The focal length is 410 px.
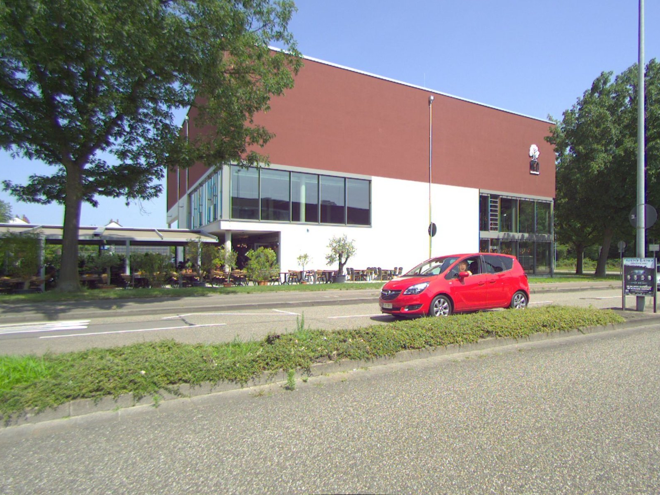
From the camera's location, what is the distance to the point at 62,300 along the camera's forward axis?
13.3 m

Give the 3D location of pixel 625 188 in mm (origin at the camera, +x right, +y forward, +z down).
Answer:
(21464, 28258, -4094)

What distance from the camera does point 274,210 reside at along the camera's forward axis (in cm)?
4801

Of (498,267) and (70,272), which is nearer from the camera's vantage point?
(498,267)

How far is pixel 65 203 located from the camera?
48.6 ft

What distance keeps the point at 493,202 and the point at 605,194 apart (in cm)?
853

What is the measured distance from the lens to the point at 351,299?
15.1 meters

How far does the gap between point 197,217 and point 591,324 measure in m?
28.5

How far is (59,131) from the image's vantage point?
13.7 metres

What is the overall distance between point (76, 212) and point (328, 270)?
15.5 meters

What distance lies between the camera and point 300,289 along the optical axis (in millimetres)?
16953

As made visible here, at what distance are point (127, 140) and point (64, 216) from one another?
3.31 meters

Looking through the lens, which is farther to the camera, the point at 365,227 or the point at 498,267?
the point at 365,227

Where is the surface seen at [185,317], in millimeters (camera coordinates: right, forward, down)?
(-3473, 10010, 1632)

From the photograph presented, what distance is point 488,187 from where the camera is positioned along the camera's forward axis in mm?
34455

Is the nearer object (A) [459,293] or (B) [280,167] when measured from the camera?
(A) [459,293]

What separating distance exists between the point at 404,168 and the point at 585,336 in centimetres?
2494

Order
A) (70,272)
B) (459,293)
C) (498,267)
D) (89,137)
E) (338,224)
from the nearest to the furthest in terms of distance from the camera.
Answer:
(459,293)
(498,267)
(89,137)
(70,272)
(338,224)

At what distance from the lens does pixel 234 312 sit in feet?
37.9

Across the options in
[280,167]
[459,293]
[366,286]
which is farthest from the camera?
[280,167]

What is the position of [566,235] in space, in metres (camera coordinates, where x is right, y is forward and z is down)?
(26.44, 43.87, -1.26)

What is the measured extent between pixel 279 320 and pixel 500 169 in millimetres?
31794

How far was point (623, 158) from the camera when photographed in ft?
88.3
